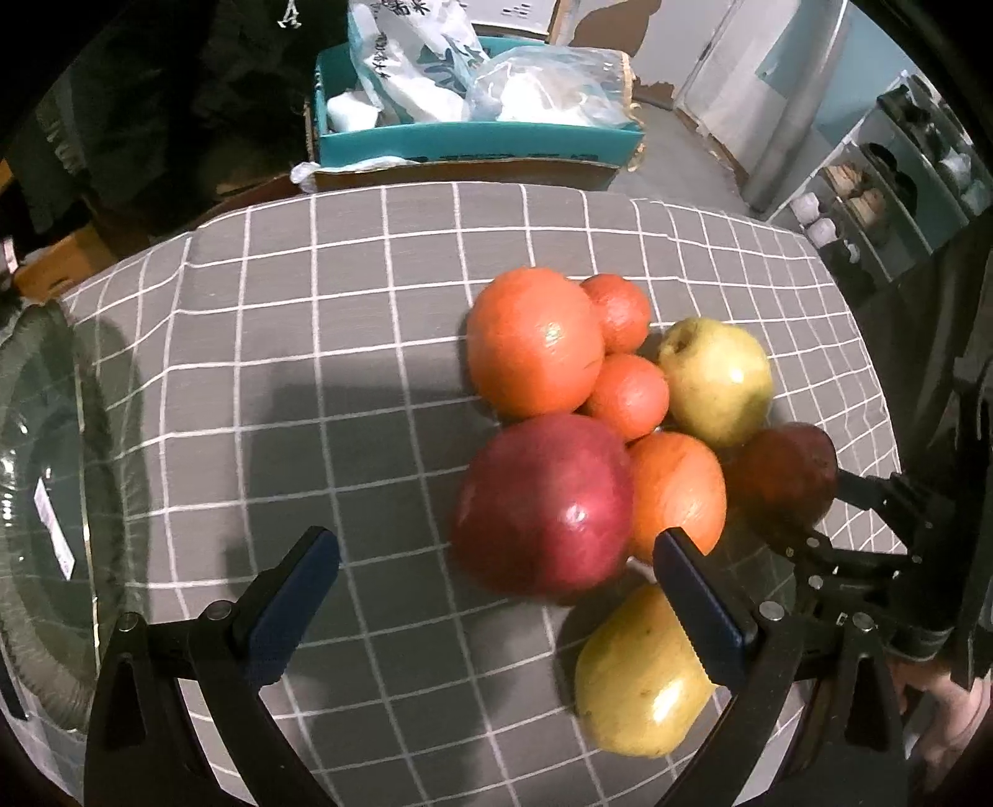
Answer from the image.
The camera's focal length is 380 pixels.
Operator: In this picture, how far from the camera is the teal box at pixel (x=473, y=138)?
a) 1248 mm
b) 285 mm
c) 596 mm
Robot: b
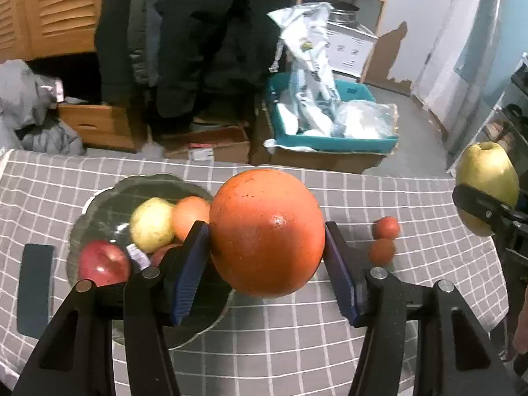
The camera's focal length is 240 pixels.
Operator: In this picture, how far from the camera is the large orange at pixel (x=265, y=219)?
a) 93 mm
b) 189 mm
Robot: a
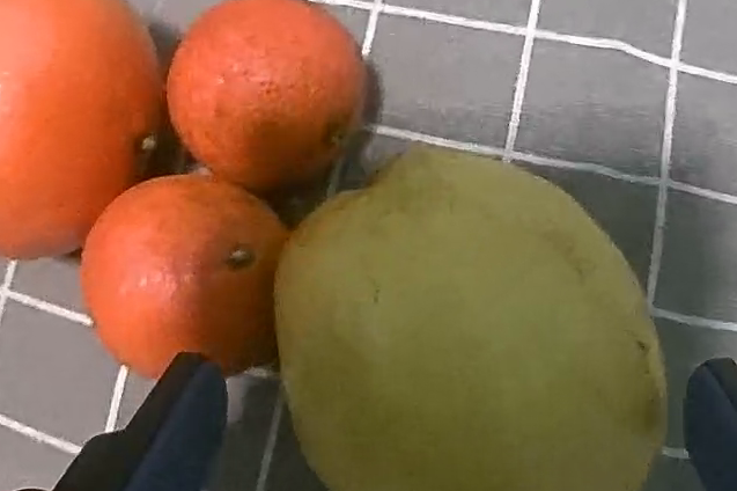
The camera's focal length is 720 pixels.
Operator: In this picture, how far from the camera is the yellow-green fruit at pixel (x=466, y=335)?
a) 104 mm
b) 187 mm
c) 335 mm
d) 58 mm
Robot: a
